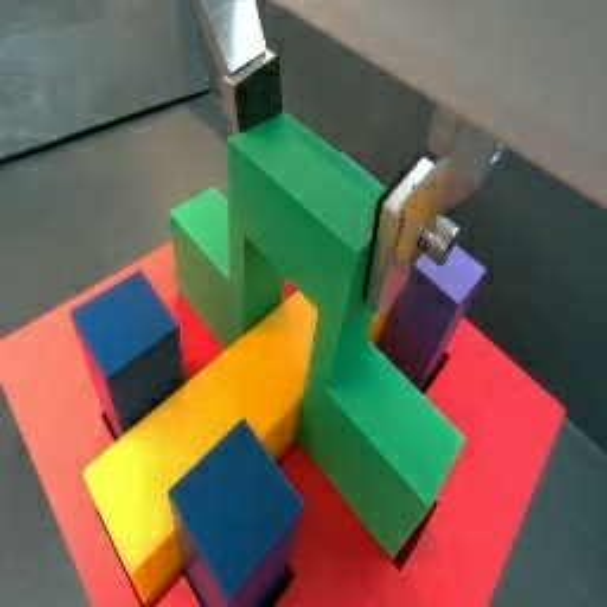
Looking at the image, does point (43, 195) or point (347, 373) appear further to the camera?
point (43, 195)

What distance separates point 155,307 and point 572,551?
26.9cm

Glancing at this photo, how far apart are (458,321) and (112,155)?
0.352 meters

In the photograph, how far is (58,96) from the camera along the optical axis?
373 mm

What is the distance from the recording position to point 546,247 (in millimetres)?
266

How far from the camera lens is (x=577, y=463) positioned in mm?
262

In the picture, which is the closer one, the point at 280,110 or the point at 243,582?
the point at 243,582

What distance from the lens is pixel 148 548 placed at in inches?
4.92

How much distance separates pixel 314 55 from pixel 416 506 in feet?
1.107

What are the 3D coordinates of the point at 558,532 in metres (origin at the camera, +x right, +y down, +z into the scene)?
(0.167, 0.110, 0.234)

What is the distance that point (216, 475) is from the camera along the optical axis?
114 millimetres

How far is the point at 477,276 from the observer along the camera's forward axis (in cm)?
18.4

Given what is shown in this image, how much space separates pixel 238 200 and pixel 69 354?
12.1 centimetres

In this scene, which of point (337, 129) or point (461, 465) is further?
point (337, 129)

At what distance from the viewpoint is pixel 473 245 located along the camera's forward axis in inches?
11.92

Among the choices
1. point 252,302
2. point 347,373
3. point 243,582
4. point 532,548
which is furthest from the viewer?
point 532,548

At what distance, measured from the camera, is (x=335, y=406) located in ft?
0.466

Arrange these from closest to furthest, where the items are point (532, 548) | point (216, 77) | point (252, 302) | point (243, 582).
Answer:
point (243, 582) < point (252, 302) < point (532, 548) < point (216, 77)

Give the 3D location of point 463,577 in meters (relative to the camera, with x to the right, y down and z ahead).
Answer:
(0.073, 0.091, 0.161)

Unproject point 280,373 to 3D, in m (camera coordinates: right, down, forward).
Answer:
(-0.007, 0.024, 0.169)

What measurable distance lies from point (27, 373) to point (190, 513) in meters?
0.131

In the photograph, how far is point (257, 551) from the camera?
0.104 metres

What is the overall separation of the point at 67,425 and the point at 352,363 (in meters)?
0.135
